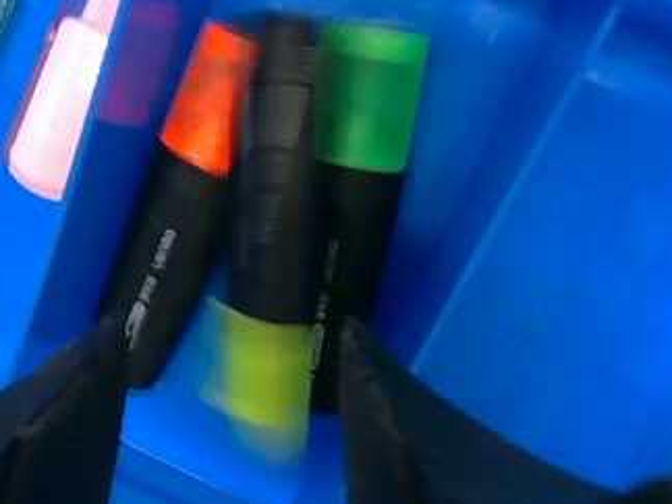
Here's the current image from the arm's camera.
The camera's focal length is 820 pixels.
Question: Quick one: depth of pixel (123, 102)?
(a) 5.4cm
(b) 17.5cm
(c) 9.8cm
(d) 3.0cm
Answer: (b) 17.5cm

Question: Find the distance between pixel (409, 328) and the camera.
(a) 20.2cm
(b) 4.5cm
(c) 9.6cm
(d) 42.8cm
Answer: (a) 20.2cm

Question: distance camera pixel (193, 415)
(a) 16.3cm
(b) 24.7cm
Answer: (b) 24.7cm

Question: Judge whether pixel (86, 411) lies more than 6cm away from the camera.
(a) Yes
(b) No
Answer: (a) Yes

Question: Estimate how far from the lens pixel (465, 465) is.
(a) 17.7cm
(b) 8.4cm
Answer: (b) 8.4cm

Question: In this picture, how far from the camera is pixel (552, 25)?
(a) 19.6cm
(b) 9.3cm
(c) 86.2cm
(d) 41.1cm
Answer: (a) 19.6cm

